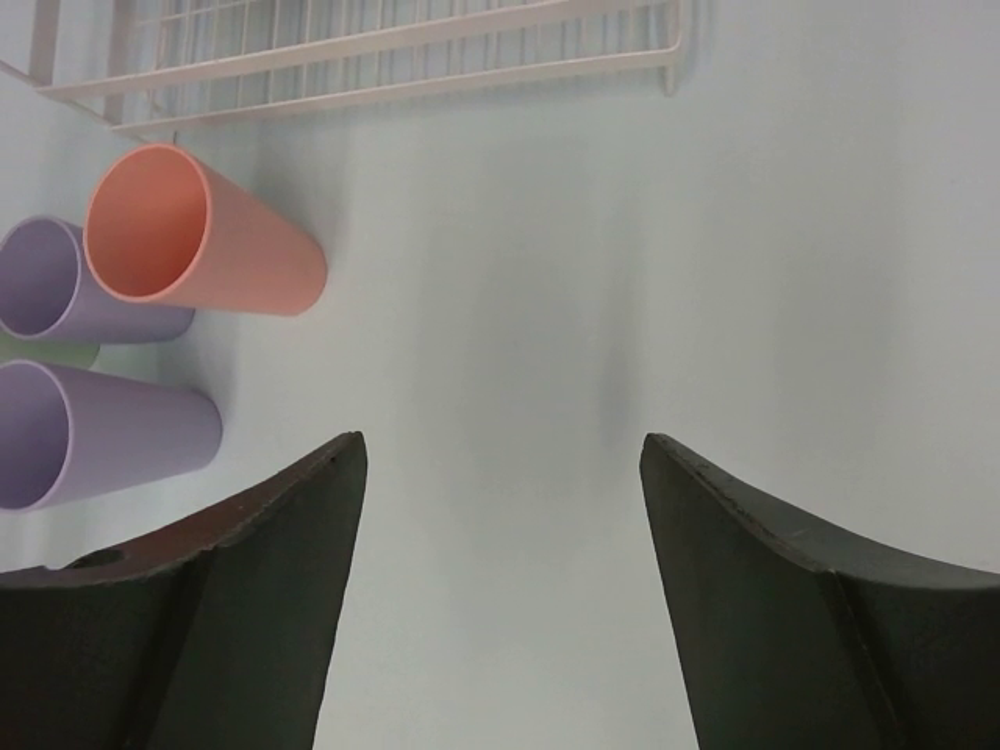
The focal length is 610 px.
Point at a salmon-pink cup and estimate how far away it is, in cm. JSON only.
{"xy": [175, 235], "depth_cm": 37.6}
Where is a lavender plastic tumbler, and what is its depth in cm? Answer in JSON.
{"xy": [85, 433], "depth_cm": 32.9}
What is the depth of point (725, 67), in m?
0.360
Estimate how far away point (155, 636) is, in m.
0.062
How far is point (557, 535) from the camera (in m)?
0.370
